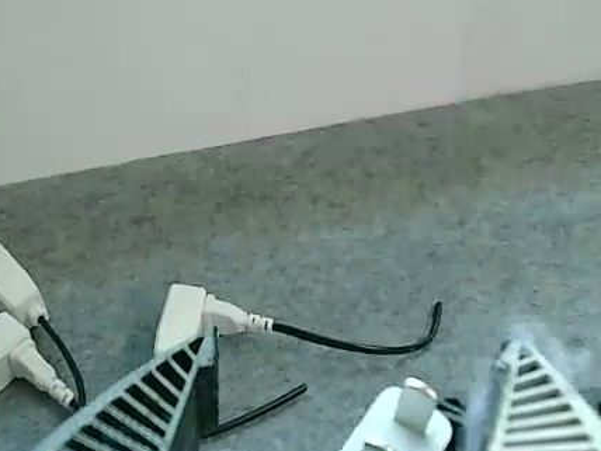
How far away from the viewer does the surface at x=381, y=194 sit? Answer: From the viewpoint of this photo, the surface at x=381, y=194 is 46 centimetres away.
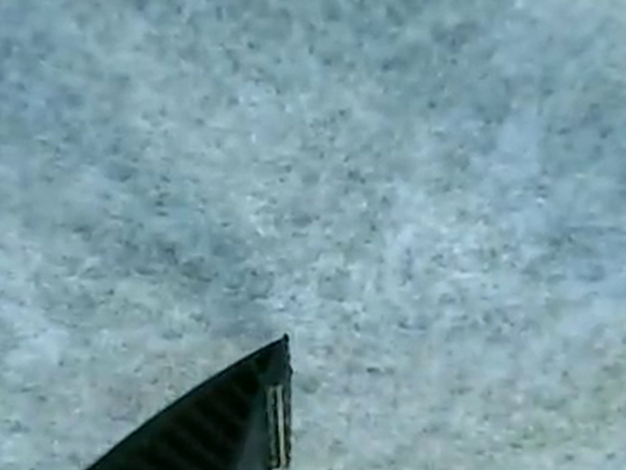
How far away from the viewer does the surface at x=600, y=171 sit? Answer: From the viewpoint of this photo, the surface at x=600, y=171 is 11 centimetres away.
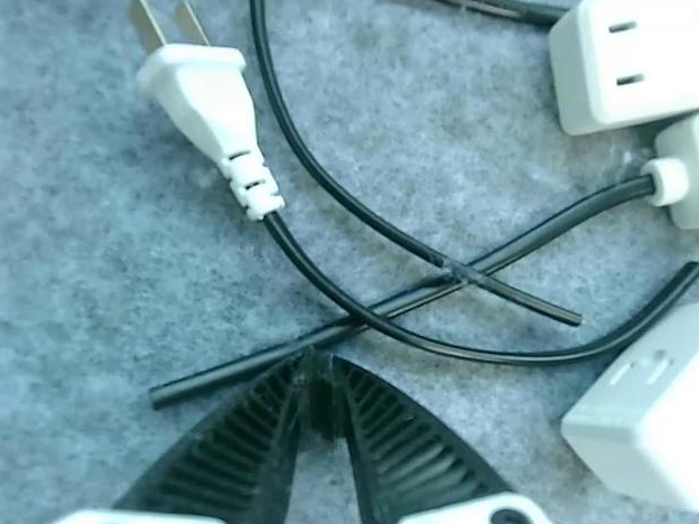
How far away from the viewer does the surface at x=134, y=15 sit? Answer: From the viewpoint of this photo, the surface at x=134, y=15 is 12 centimetres away.
